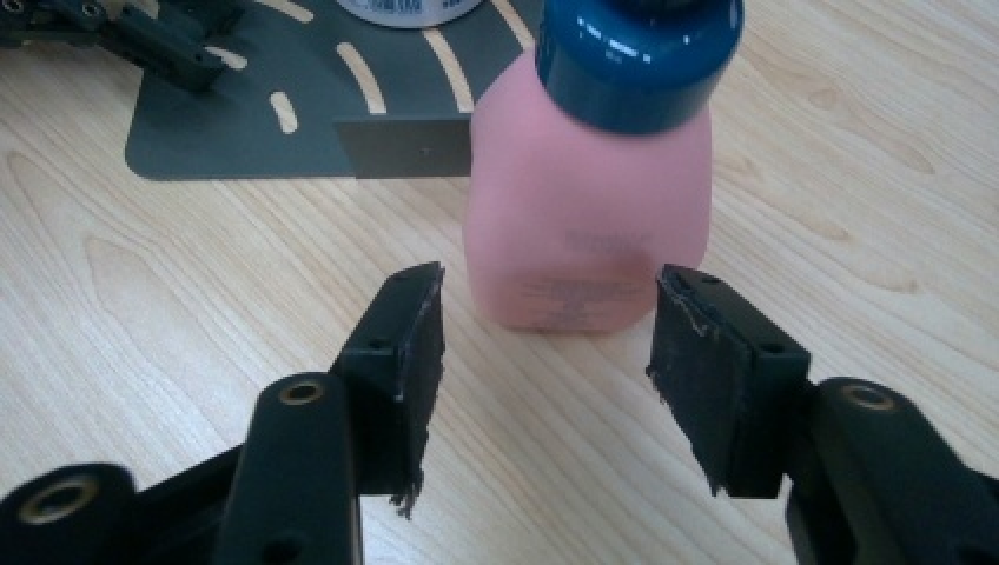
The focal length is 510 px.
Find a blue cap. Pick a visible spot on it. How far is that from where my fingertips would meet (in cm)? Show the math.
Where the fingertips would meet: pixel (538, 321), depth: about 11.2 cm
Blue cap: pixel (632, 55), depth: about 9.1 cm
Ahead = object depth - fingertip depth = 9.1 - 11.2 = -2.1 cm
Right of the fingertips: about 1.5 cm
Down from the fingertips: about -4.9 cm
Straight-line distance = sqrt(ahead^2 + right^2 + down^2) = sqrt((-2.1)^2 + 1.5^2 + (-4.9)^2) = 5.5 cm
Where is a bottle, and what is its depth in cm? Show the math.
Pixel: (587, 213)
Opposite edges: (474, 153), (709, 170)
Apparent span = sqrt((709 - 474)^2 + (170 - 153)^2) = 236 px
True span: about 5.8 cm
Depth = focal length * true span / apparent span = 510 * 5.8 / 236 = 12.5 cm
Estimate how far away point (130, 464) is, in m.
0.18
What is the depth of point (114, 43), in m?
0.20
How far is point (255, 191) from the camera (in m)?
0.22
